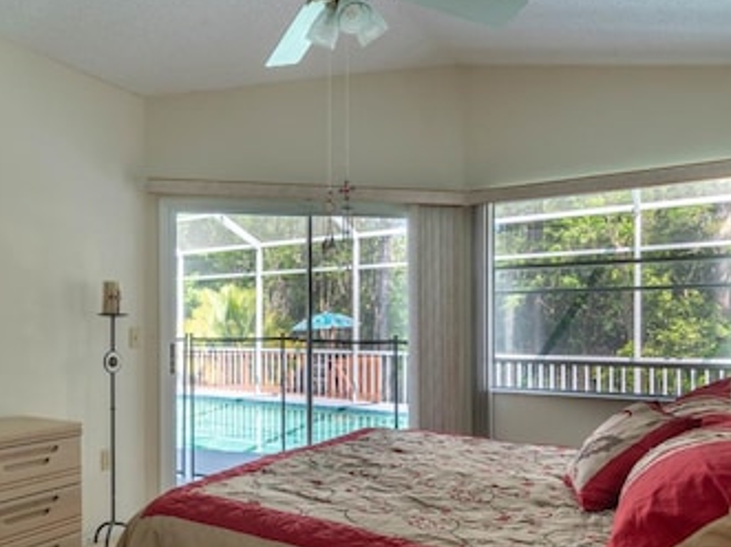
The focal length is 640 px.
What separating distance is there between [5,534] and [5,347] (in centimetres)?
101

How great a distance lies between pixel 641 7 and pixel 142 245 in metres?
2.77

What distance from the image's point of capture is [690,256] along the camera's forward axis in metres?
3.93

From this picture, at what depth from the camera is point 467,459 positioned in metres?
2.53

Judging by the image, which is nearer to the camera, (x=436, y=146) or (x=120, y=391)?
(x=120, y=391)

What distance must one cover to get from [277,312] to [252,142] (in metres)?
1.07

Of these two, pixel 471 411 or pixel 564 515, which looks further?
pixel 471 411

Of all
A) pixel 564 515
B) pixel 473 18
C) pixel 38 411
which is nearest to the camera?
pixel 564 515

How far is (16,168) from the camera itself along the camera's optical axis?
120 inches

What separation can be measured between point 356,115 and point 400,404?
6.12 feet

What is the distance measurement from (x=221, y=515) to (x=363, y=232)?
2693 millimetres

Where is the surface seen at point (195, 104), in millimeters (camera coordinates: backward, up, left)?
(-3988, 1046, 1079)

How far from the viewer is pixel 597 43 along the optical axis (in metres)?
3.75

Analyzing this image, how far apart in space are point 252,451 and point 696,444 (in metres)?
3.10

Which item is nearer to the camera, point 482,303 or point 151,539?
point 151,539

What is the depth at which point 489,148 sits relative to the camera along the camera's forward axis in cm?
430

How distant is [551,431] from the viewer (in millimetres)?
4044

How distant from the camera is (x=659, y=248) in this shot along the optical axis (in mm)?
3989

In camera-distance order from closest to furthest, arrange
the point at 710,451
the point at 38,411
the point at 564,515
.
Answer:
the point at 710,451 → the point at 564,515 → the point at 38,411

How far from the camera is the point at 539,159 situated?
419 cm

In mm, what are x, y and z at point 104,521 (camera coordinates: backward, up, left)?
(-3369, -1448, 1515)

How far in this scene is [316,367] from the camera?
4103 mm

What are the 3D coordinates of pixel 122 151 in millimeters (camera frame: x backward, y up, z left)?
(-3756, 743, 1479)
